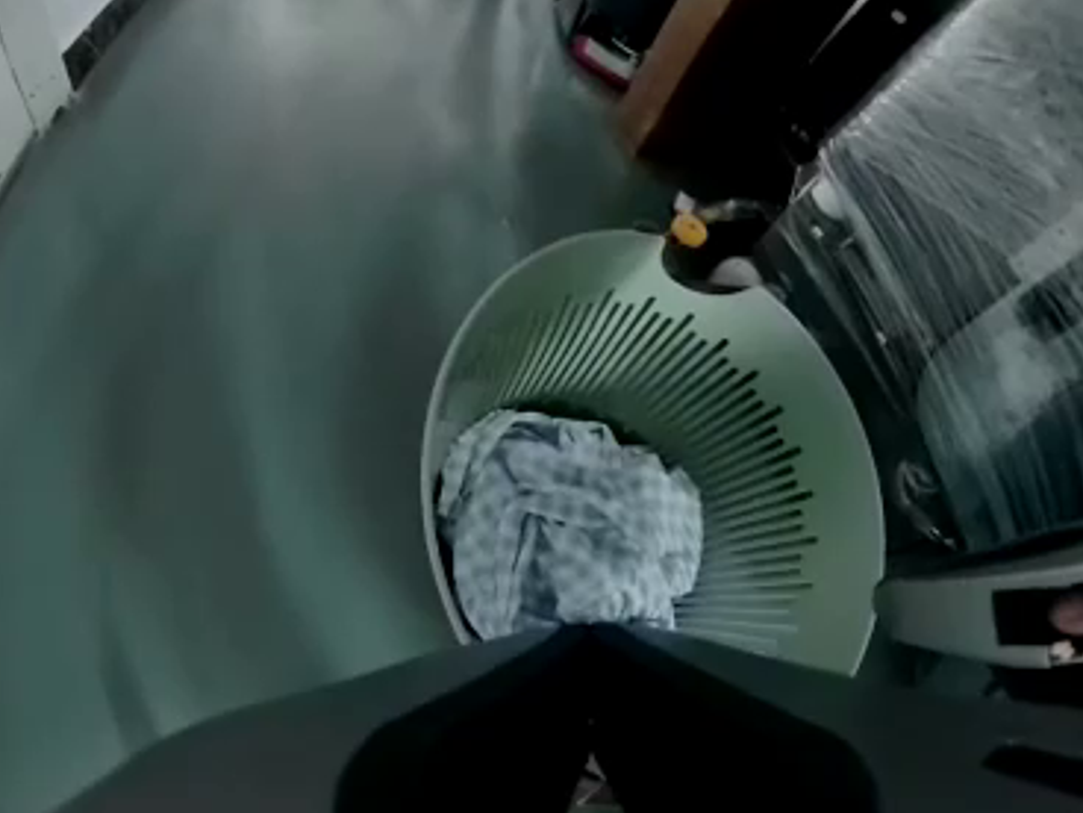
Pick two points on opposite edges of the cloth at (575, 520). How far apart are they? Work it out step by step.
Actual size ≈ 26.7 cm
Edge pixels: (440, 529), (702, 512)
Size in the image = √((702 - 440)² + (529 - 512)²) = 263 px
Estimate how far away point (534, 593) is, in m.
0.37
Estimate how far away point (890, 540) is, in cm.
52.2
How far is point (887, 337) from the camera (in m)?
0.48
